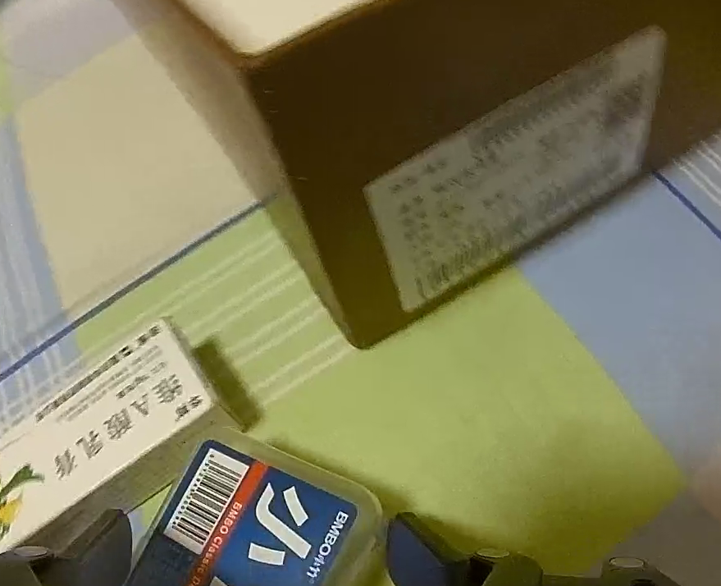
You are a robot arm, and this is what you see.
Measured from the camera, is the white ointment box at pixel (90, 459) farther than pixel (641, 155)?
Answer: no
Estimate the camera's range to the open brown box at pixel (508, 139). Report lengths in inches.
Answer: about 6.2 in
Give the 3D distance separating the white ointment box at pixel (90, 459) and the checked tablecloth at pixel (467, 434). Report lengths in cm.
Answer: about 12.0 cm
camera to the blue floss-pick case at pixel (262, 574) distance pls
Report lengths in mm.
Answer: about 138 mm
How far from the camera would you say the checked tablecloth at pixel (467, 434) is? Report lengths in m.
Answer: about 0.189 m
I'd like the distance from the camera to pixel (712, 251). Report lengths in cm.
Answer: about 20.8 cm
